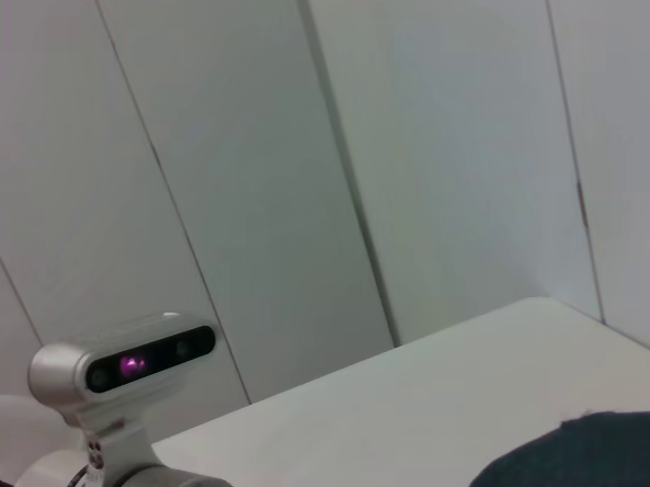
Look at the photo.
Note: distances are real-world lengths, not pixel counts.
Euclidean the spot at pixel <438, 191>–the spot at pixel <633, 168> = 398 mm
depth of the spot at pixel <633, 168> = 526 mm
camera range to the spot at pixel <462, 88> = 753 mm
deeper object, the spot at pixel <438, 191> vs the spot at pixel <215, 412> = the spot at pixel <215, 412>
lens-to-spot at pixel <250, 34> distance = 1296 mm
